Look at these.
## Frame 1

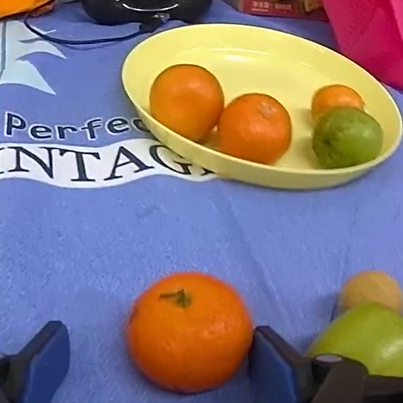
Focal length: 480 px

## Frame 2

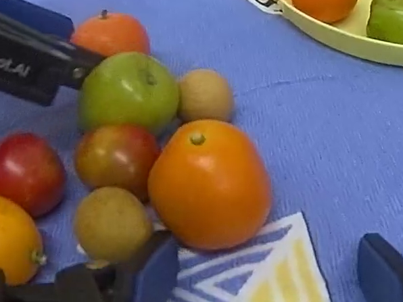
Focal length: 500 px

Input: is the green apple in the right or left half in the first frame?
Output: Right.
